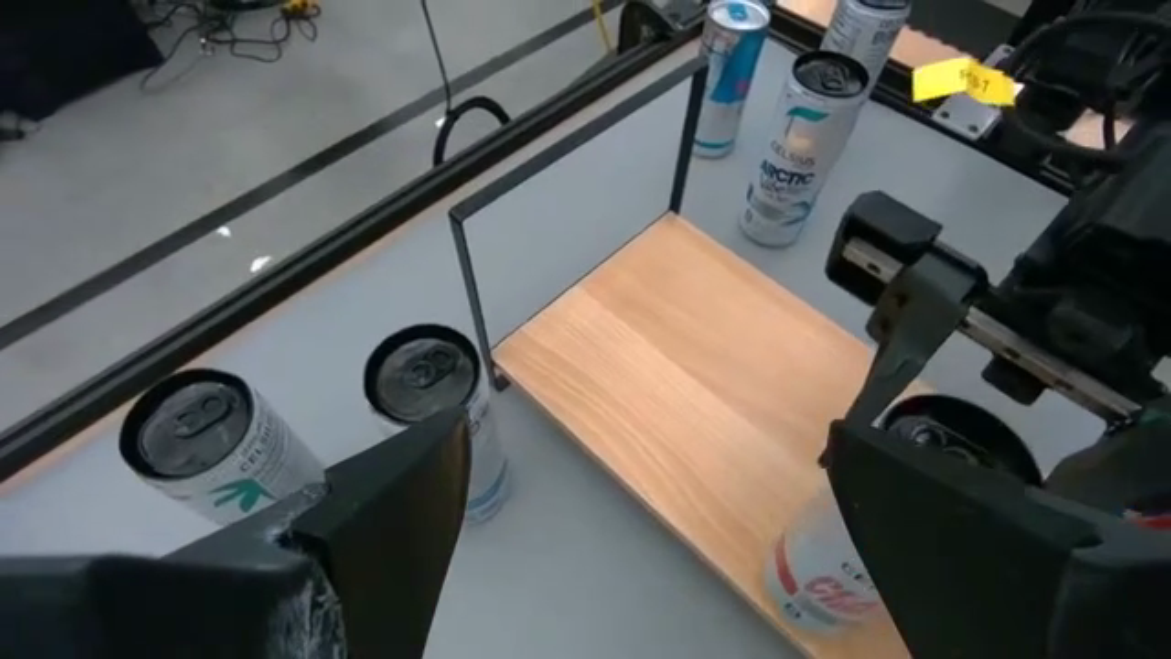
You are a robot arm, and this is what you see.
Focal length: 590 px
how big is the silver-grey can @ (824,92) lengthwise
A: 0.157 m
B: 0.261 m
A: 0.157 m

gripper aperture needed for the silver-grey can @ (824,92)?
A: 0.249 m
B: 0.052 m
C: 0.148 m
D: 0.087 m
B: 0.052 m

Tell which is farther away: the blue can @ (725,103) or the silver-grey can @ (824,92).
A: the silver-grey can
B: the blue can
B: the blue can

